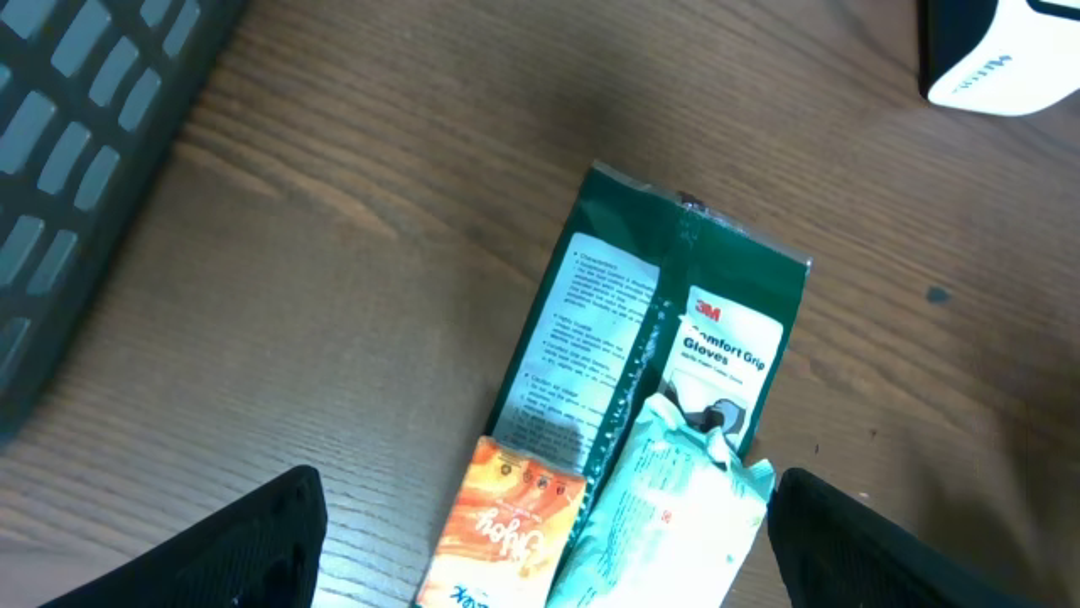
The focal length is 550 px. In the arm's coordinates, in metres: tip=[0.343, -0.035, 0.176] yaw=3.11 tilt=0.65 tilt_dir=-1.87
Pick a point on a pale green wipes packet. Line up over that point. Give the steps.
Pale green wipes packet: at (677, 517)
Going straight down, the gripper lands at: (469, 432)
Offset right in the image ≈ 0.092 m
Offset up in the image ≈ -0.035 m
Image right, in the arm's axes = (cos(yaw), sin(yaw)) = (cos(3.11), sin(3.11)) = (-1.000, 0.032)
Image up, in the arm's axes = (-sin(yaw), cos(yaw)) = (-0.032, -1.000)
Move = offset right * image right + offset up * image up = 0.092 * (-1.000, 0.032) + (-0.035) * (-0.032, -1.000) = (-0.091, 0.038) m
Target = tip + move = (0.343, -0.035) + (-0.091, 0.038) = (0.252, 0.003) m
Distance to move = sqrt((-0.091)^2 + 0.038^2) = 0.099 m
Lined up before the move (within 0.02 m)? 0.099 >= 0.02, so no
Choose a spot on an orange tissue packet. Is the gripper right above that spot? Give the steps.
Orange tissue packet: at (503, 537)
Going straight down, the gripper lands at: (469, 432)
Offset right in the image ≈ 0.013 m
Offset up in the image ≈ -0.042 m
Image right, in the arm's axes = (cos(yaw), sin(yaw)) = (cos(3.11), sin(3.11)) = (-1.000, 0.032)
Image up, in the arm's axes = (-sin(yaw), cos(yaw)) = (-0.032, -1.000)
Move = offset right * image right + offset up * image up = 0.013 * (-1.000, 0.032) + (-0.042) * (-0.032, -1.000) = (-0.012, 0.042) m
Target = tip + move = (0.343, -0.035) + (-0.012, 0.042) = (0.331, 0.007) m
Distance to move = sqrt((-0.012)^2 + 0.042^2) = 0.044 m
Lined up (within 0.02 m)? 0.044 >= 0.02, so no
